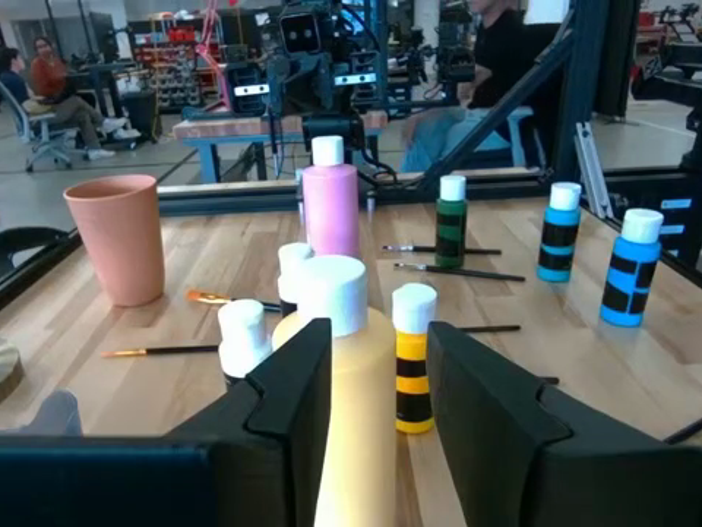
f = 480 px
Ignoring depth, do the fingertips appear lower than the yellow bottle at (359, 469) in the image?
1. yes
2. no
2.
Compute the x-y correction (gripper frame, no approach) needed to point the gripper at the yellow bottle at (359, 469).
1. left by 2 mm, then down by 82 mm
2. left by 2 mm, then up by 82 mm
1.
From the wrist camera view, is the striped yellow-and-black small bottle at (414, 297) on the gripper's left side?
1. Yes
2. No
2.
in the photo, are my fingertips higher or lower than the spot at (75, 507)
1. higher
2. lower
1.
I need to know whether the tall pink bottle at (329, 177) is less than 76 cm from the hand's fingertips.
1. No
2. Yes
2.
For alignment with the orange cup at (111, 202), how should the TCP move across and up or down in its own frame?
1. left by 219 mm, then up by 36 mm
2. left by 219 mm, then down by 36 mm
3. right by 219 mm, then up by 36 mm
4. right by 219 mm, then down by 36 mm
2.
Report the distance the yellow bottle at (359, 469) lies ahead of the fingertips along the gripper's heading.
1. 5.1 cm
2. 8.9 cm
1.
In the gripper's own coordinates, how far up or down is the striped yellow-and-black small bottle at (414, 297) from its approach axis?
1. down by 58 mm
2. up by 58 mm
1.
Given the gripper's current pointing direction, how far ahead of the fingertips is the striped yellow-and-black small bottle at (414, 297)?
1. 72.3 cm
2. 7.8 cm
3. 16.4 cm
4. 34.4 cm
3.
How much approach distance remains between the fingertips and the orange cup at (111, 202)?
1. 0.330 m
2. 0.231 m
1.
